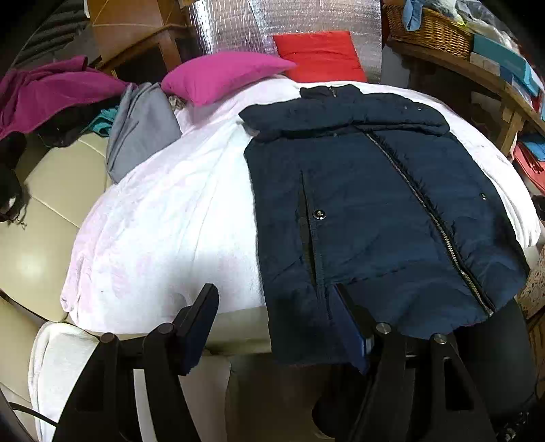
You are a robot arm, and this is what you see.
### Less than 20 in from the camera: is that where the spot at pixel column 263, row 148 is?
Yes

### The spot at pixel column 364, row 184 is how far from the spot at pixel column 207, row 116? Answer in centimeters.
55.9 cm

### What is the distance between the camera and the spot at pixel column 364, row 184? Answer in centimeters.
24.2 cm

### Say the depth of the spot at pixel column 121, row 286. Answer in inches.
9.7 in

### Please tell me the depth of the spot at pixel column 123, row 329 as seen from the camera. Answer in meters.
0.214 m

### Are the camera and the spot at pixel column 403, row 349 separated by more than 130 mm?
No

